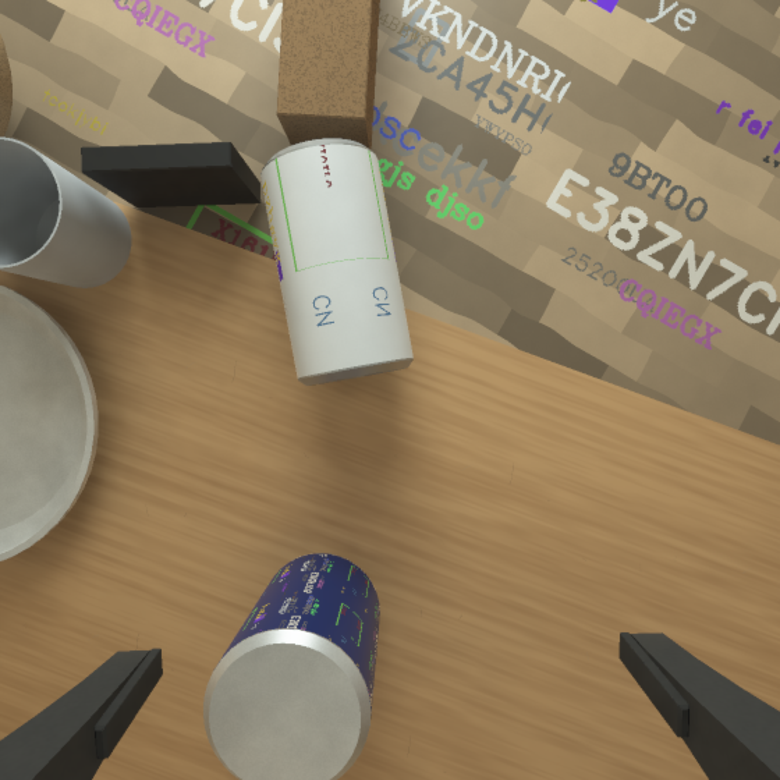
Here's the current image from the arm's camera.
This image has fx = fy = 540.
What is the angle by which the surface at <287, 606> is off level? 90 deg
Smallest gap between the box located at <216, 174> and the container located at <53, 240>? 0.007 metres
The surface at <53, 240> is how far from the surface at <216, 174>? 0.087 metres
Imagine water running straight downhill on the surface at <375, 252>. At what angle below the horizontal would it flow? 44 deg
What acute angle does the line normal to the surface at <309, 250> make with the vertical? 17 deg
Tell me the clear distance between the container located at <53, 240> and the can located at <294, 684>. 0.208 metres
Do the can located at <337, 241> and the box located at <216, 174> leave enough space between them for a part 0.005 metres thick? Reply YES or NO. YES
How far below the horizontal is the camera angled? 88 deg
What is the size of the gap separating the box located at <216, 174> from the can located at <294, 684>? 0.221 metres
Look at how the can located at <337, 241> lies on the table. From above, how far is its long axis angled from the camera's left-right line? 80 deg
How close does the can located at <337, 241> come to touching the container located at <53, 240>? 0.093 metres
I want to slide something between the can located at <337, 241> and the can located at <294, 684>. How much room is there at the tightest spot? 0.105 metres
